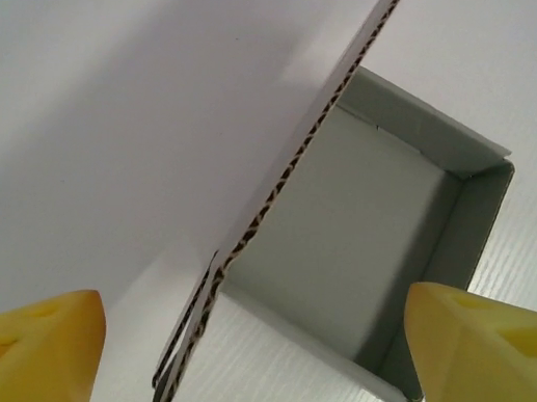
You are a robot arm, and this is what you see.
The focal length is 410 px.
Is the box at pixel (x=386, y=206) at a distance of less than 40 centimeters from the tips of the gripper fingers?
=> Yes.
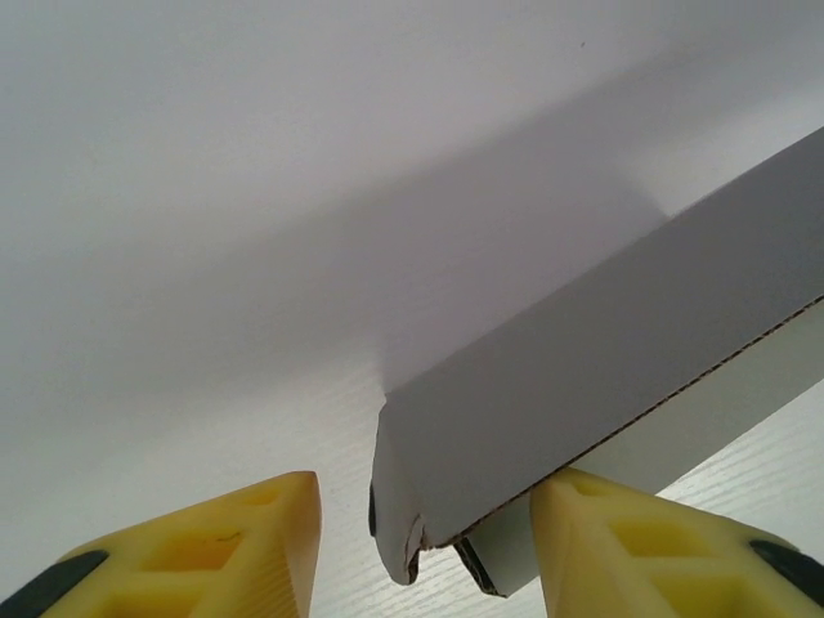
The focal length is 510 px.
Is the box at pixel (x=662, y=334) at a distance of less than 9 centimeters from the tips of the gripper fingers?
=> Yes.
